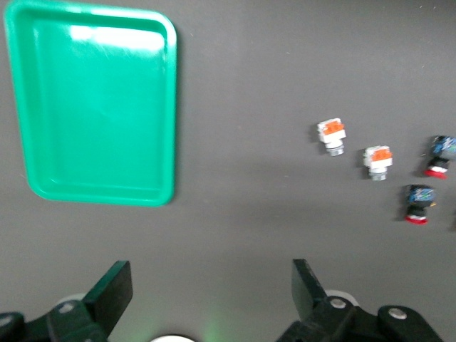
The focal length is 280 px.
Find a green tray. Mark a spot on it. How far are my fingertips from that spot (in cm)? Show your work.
Where the fingertips would meet: at (212, 278), depth ≈ 16.4 cm
Green tray: at (93, 106), depth ≈ 49.3 cm
Forward = object depth - fingertip depth = 49.3 - 16.4 = 32.9 cm
Right of the fingertips ≈ -23.5 cm
Down from the fingertips ≈ -18.4 cm
Total distance = sqrt(forward^2 + right^2 + down^2) = sqrt(32.9^2 + (-23.5)^2 + (-18.4)^2) = 44.4 cm
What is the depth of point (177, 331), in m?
0.651
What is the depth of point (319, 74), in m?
0.486
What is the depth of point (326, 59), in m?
0.478
